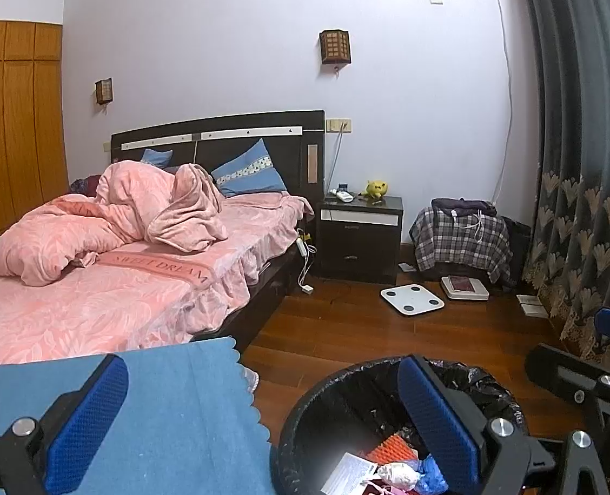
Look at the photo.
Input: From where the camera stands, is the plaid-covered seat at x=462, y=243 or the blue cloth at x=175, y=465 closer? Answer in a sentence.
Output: The nearer to the camera, of the plaid-covered seat at x=462, y=243 and the blue cloth at x=175, y=465, is the blue cloth.
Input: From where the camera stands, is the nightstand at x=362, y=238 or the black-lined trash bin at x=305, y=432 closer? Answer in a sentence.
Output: The nearer to the camera, of the nightstand at x=362, y=238 and the black-lined trash bin at x=305, y=432, is the black-lined trash bin.
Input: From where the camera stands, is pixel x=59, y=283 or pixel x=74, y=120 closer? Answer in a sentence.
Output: The nearer to the camera, of pixel x=59, y=283 and pixel x=74, y=120, is pixel x=59, y=283.
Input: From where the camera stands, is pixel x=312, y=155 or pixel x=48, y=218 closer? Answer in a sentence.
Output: The nearer to the camera, of pixel x=312, y=155 and pixel x=48, y=218, is pixel x=48, y=218.
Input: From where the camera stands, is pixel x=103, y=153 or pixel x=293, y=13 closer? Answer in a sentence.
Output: The nearer to the camera, of pixel x=103, y=153 and pixel x=293, y=13, is pixel x=293, y=13.
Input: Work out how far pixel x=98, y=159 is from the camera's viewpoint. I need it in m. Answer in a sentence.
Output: Pixel x=98, y=159 is at a depth of 2.76 metres.
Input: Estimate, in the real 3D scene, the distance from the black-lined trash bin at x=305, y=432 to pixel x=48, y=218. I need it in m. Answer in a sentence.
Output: Pixel x=48, y=218 lies at a distance from the black-lined trash bin at x=305, y=432 of about 1.23 metres.
